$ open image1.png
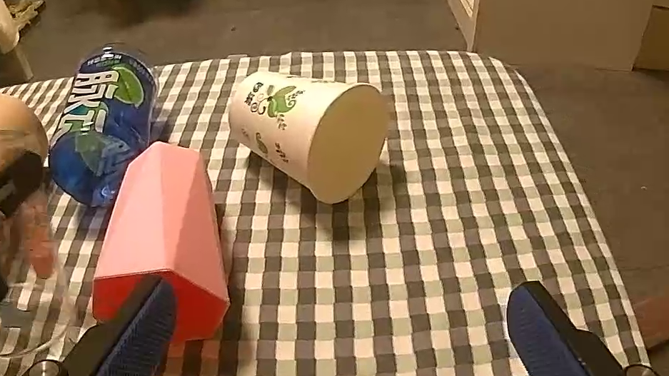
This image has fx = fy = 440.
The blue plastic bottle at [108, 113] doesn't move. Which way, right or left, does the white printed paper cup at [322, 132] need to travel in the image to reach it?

left

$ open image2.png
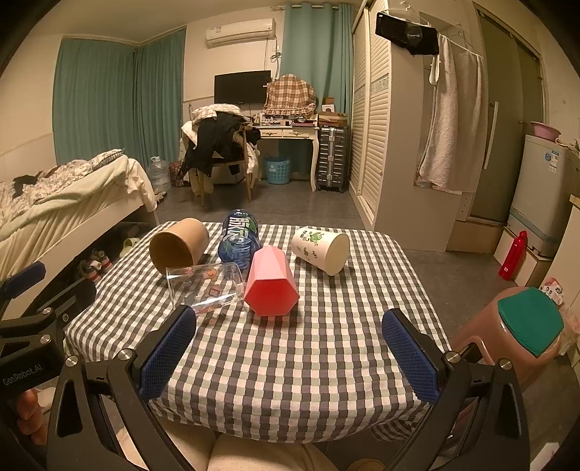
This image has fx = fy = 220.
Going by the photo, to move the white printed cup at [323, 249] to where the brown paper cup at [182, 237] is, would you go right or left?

left

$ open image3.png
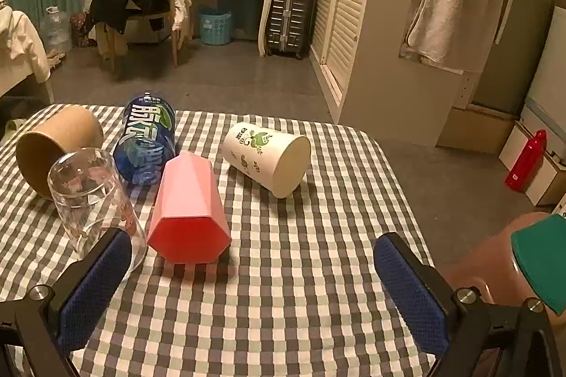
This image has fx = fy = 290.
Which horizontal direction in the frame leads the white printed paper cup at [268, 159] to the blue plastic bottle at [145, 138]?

left

